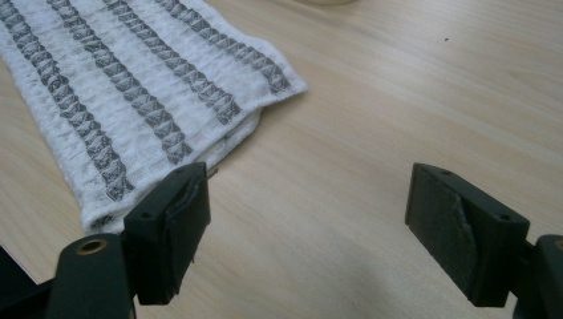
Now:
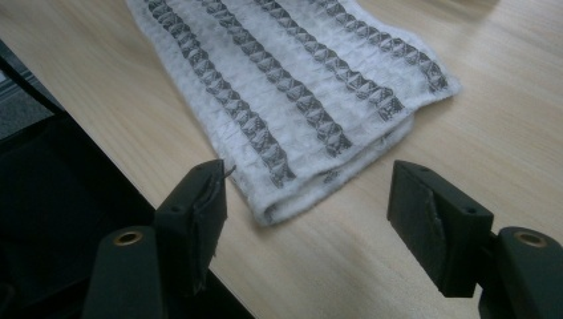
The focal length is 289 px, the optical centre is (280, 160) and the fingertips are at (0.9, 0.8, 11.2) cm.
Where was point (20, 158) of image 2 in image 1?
out of view
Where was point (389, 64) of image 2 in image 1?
[238, 71]
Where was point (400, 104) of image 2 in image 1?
[238, 107]
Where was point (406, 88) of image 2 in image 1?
[245, 92]
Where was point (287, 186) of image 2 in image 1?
[125, 198]
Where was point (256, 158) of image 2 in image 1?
[95, 175]
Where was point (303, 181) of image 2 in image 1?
[139, 191]
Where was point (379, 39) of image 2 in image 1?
[236, 49]
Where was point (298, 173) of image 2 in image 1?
[137, 184]
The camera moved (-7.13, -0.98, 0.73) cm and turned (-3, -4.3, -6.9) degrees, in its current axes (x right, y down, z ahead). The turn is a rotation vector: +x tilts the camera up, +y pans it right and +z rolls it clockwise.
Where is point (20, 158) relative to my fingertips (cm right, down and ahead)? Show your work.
Same point in image 1: out of view, so can't triangulate
Depth: about 16.6 cm
Right of the camera: about -15.1 cm
Down from the camera: about -0.1 cm
Offset = (right, down, depth) - fingertips = (-15.1, -0.1, 16.6) - (0.9, 0.8, 11.2) = (-16.0, -0.9, 5.4) cm
Between the fingers? no
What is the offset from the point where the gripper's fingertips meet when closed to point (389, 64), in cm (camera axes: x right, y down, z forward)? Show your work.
Same point in image 1: (238, 71)
Lens distortion: small
Without the rotation = (238, 71) rotated by (3, 4.3, 6.9) degrees = (271, 52)
Parallax in x = 271 - 389 = -118 px
Pixels from centre = 271 - 280 = -9 px
Depth = (focal length * move right - pixels from centre * move ahead) / parallax = (289 * (-7.13) - (-9) * 0.73) / (-118) = (-2060.57 - (-6.57)) / (-118) = -2054 / (-118) = 17.4 cm
Right of the camera = (x - centre x) * depth / focal length = (389 - 280) * 17.4 / 289 = 6.6 cm
Down from the camera = (y - centre y) * depth / focal length = (64 - 160) * 17.4 / 289 = -5.8 cm
Offset = (right, down, depth) - fingertips = (6.6, -5.8, 17.4) - (0.9, 0.8, 11.2) = (5.7, -6.6, 6.2) cm
Between the fingers? no
